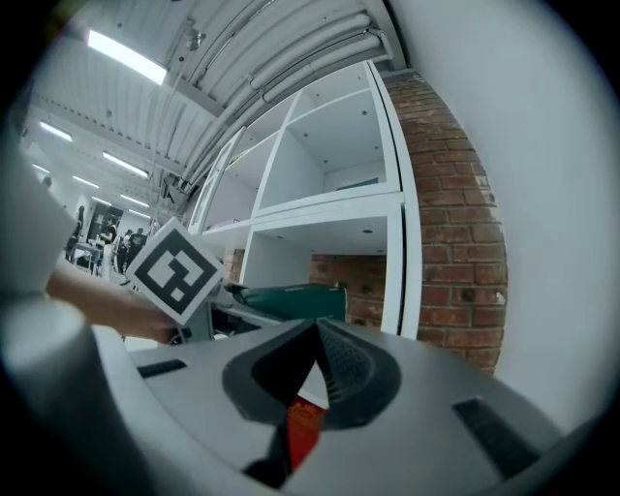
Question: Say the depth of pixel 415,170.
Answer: 42.6 centimeters

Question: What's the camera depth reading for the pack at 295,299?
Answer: 19.0 centimeters

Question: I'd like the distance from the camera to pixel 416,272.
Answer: 12.8 centimeters

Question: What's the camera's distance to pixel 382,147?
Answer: 38.7 centimeters

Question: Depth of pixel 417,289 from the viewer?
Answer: 12.4 centimeters

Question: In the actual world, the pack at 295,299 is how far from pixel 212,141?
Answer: 274.6 centimeters

